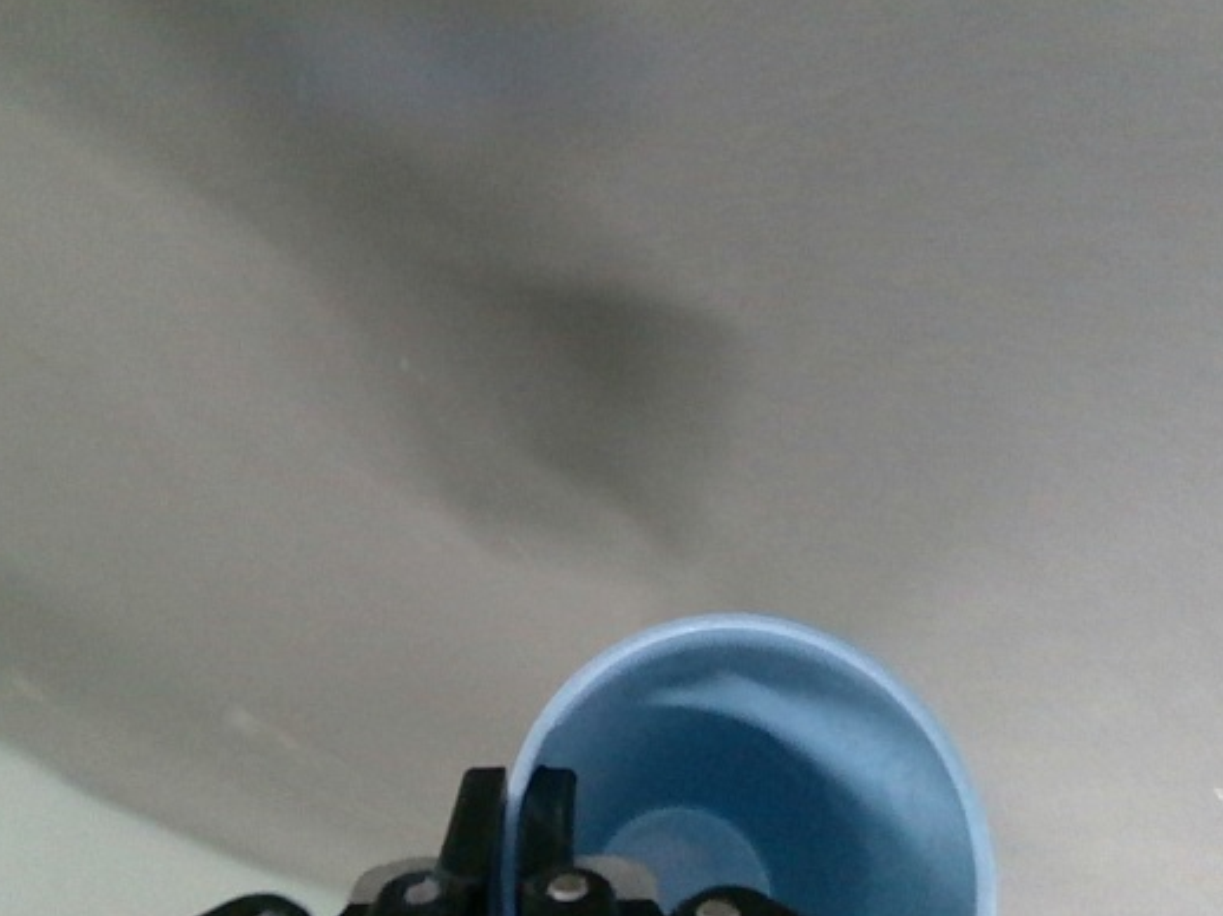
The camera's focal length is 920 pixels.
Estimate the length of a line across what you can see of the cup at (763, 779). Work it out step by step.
True size ~ 7.7 cm
Endpoints: (541, 714), (989, 846)
Size in pixels = sqrt((989 - 541)**2 + (846 - 714)**2) = 467 px
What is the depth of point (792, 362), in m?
0.203
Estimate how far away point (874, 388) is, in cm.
20.3
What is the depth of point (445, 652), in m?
0.349
